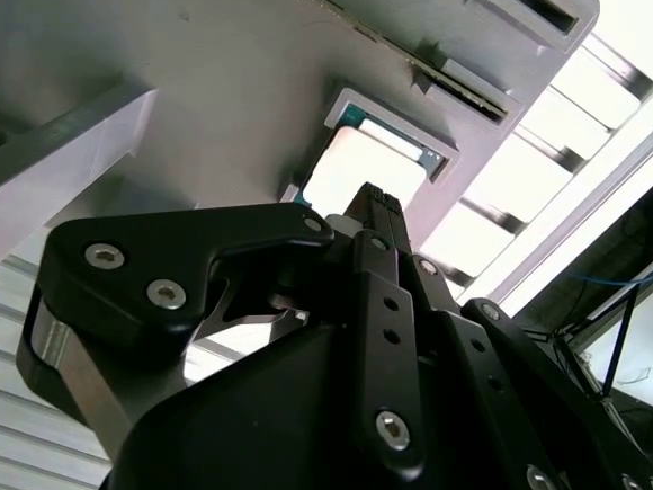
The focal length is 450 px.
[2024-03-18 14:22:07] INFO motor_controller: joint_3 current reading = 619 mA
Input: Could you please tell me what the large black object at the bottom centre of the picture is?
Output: A robotic gripper
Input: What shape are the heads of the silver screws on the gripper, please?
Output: Round, with a hex socket
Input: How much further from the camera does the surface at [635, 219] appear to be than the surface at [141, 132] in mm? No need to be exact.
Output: 971 millimeters
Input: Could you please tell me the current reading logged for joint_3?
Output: The logged current reading for joint_3 is 619 mA.
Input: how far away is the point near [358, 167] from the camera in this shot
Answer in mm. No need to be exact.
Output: 187 millimeters
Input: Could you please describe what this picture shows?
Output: A black robotic gripper with metal screws reaches towards a pale, glossy square piece set in a recess of a grey panel, with ridged light-coloured surfaces and some cables around it.
